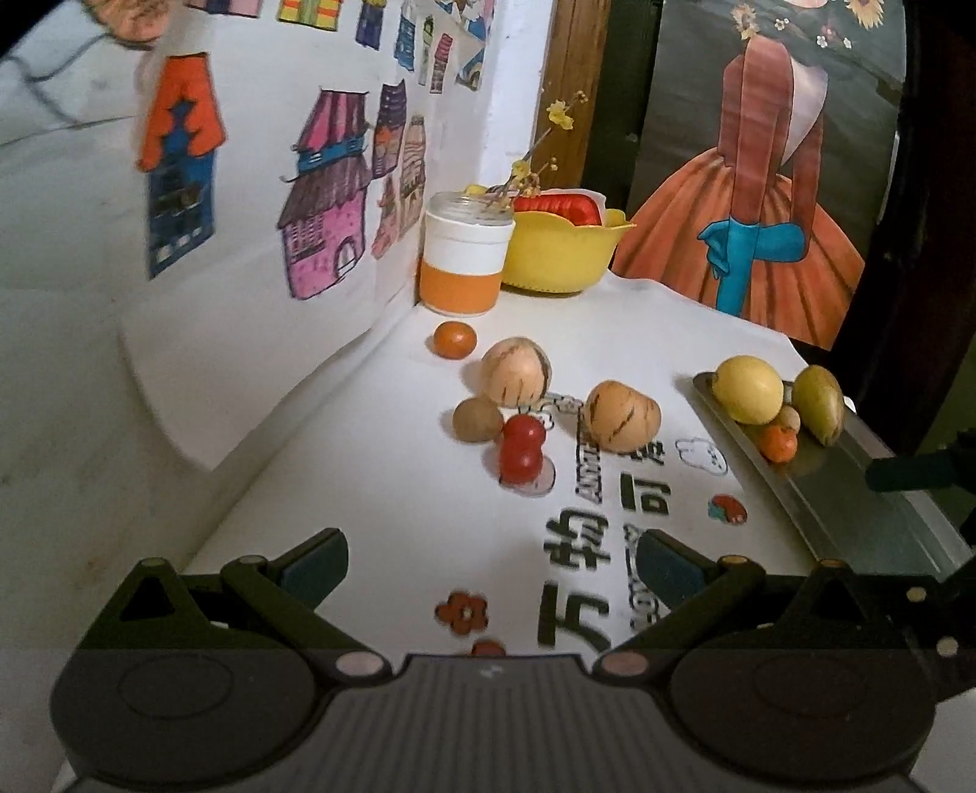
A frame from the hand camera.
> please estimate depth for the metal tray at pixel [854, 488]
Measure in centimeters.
roughly 27.6 cm
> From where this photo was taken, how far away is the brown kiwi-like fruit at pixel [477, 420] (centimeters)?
roughly 25.6 cm
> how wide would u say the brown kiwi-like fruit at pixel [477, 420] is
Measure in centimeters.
roughly 2.9 cm
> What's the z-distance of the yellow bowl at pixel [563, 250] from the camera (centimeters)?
roughly 44.1 cm
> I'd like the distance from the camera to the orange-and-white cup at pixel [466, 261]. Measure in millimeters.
roughly 384 mm
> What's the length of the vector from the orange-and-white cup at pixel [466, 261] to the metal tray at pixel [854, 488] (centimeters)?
roughly 38.8 cm
